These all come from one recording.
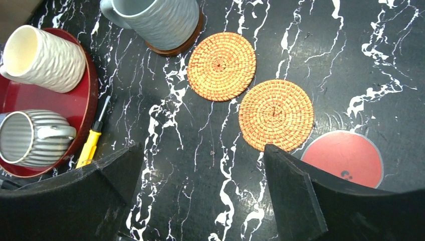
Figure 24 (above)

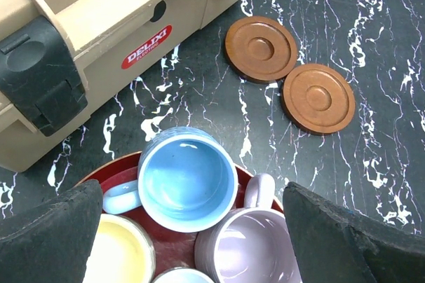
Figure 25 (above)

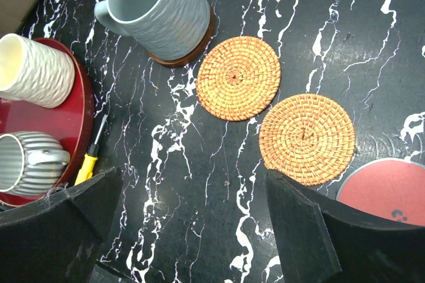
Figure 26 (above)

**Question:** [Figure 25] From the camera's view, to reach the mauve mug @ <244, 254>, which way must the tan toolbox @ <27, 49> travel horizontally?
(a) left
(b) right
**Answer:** b

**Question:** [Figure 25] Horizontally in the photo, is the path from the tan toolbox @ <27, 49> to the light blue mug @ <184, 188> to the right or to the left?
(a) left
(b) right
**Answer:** b

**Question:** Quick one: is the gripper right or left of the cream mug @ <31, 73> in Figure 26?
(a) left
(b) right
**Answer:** b

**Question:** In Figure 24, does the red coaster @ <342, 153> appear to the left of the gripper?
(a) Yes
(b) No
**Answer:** b

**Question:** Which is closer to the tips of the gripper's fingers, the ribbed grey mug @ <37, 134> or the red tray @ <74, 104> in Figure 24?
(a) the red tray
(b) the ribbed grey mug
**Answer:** b

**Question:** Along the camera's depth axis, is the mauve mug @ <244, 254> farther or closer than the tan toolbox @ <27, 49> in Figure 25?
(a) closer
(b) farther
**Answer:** b

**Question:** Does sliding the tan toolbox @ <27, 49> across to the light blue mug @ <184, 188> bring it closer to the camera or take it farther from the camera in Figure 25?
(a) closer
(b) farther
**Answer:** b

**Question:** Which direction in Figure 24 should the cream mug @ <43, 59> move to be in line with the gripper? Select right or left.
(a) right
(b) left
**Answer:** a

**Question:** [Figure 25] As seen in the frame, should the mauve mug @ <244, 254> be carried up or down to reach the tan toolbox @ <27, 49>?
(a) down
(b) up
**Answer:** b

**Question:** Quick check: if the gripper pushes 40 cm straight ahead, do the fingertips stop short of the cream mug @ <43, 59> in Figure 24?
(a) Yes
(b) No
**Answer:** b

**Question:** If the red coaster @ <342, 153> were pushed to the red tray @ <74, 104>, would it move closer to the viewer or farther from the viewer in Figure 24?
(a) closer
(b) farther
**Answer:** b

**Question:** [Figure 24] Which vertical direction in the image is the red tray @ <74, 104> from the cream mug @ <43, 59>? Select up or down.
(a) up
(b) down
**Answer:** b

